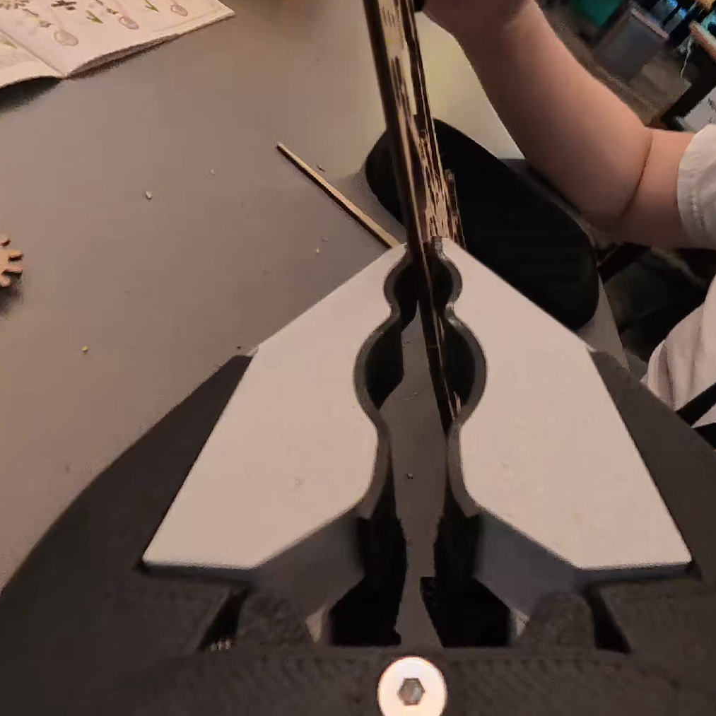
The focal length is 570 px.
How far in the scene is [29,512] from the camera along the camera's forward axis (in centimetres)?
17.8

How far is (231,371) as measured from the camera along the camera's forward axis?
0.097 meters

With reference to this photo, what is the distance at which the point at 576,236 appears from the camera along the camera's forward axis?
398 millimetres

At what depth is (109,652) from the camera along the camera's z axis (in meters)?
0.064

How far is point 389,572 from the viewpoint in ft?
0.703

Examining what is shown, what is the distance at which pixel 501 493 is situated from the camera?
7.3 cm

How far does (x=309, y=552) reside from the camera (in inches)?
2.79

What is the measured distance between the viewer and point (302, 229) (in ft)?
0.961

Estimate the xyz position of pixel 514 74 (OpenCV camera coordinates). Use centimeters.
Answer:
(12.0, -21.4, 39.4)

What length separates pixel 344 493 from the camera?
0.248ft
